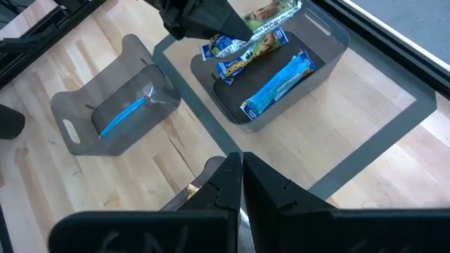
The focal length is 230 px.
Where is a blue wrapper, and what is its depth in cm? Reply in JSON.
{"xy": [300, 67], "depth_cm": 35.9}
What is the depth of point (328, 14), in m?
0.399
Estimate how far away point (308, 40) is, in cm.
37.9
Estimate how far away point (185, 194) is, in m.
0.368
